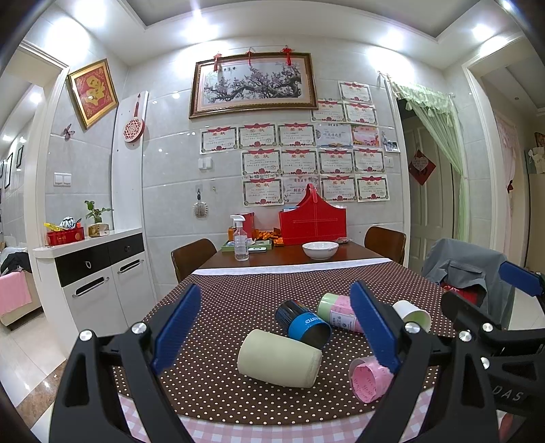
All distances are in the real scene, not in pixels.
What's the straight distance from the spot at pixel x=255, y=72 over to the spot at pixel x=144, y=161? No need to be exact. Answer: Around 1.1 m.
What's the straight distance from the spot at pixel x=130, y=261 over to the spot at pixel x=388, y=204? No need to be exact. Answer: Around 2.0 m.
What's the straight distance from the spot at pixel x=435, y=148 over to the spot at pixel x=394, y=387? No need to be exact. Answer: Around 2.6 m.
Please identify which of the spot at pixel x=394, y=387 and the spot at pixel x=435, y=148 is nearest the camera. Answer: The spot at pixel x=394, y=387.
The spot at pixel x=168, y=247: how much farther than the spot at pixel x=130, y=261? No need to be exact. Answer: Around 0.2 m.
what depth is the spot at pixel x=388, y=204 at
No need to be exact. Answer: Around 1.5 m.
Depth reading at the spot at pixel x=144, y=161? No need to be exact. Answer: Around 1.4 m.
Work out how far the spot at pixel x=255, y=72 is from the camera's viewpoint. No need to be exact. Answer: Around 1.3 m.
